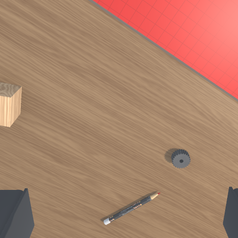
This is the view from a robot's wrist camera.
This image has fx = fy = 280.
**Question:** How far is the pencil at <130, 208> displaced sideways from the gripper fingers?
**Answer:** Right: 4 mm.

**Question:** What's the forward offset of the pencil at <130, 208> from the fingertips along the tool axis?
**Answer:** 269 mm.

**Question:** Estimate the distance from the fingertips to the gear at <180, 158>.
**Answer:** 306 mm.

